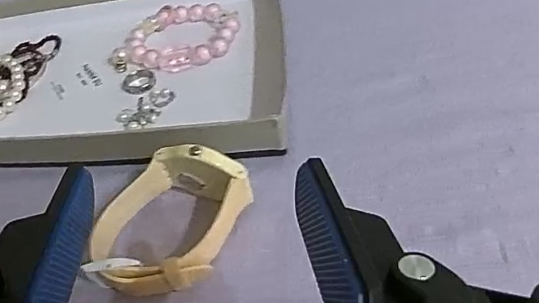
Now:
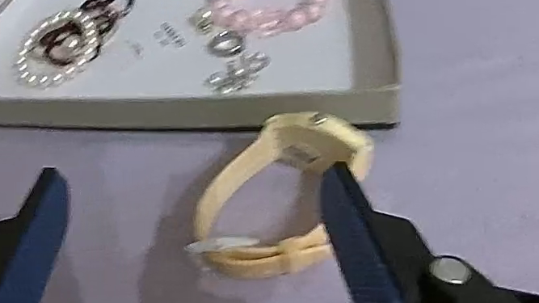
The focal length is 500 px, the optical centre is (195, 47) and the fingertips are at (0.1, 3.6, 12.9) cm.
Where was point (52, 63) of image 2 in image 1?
out of view
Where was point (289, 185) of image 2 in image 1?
[185, 209]
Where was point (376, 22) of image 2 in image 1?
[274, 53]
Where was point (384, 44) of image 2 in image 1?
[277, 74]
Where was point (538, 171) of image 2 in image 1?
[434, 186]
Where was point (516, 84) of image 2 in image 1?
[416, 102]
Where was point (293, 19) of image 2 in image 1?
[200, 55]
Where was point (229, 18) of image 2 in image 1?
[142, 56]
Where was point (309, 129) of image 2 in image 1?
[191, 159]
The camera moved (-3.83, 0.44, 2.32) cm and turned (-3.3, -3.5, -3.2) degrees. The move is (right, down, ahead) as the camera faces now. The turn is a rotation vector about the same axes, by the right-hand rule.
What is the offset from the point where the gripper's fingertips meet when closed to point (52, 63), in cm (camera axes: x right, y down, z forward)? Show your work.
In image 1: out of view, so can't triangulate
Estimated depth ≈ 33.9 cm
Right of the camera ≈ -10.0 cm
Down from the camera ≈ 1.1 cm
Offset = (right, down, depth) − fingertips = (-10.0, 1.1, 33.9) − (0.1, 3.6, 12.9) = (-10.1, -2.5, 21.0) cm
Between the fingers? no
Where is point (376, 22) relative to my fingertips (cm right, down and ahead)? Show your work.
In image 1: (274, 53)
Lens distortion: too large to triangulate
Estimated depth ≈ 29.5 cm
Right of the camera ≈ 11.2 cm
Down from the camera ≈ -1.6 cm
Offset = (right, down, depth) − fingertips = (11.2, -1.6, 29.5) − (0.1, 3.6, 12.9) = (11.1, -5.2, 16.6) cm
Between the fingers? no
